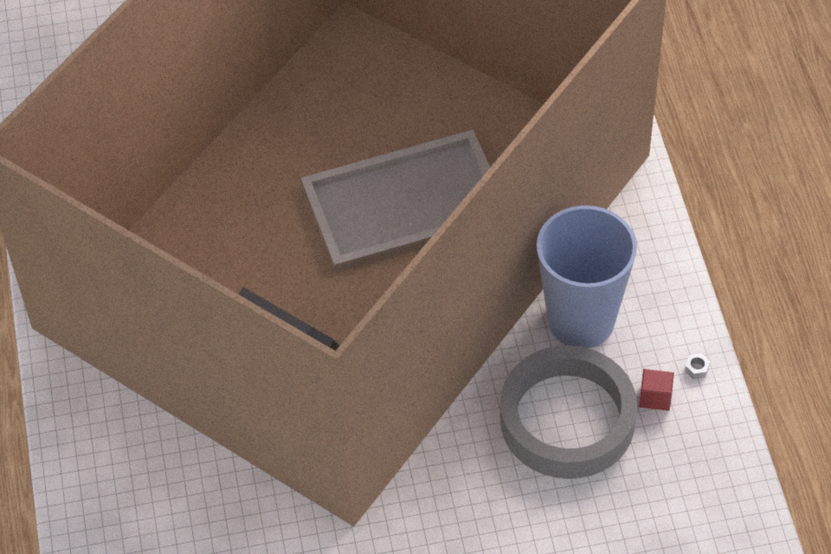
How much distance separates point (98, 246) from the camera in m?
1.417

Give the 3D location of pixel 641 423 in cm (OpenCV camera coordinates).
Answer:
(16.4, 10.7, 154.4)

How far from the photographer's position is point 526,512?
4.936 feet

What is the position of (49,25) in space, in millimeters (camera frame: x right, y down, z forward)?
(-306, -210, 1777)

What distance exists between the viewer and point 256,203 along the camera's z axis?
166.2 centimetres

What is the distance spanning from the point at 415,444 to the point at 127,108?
1.063 ft

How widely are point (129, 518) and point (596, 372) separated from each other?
13.90 inches

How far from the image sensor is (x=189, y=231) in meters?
1.648

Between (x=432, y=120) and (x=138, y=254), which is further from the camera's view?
(x=432, y=120)

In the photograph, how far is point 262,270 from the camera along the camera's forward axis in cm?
162.6

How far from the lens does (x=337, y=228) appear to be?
164.3 centimetres

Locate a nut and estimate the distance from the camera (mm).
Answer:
[697, 360], 1569 mm

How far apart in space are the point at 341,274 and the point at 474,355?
0.137 metres

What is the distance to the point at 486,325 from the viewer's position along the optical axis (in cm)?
154.0

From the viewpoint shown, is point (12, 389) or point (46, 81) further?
point (12, 389)

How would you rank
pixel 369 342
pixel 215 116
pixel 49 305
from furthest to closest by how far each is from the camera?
pixel 215 116 > pixel 49 305 > pixel 369 342

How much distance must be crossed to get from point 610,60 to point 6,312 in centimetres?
112.8

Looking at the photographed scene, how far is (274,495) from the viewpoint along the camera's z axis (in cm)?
151.7
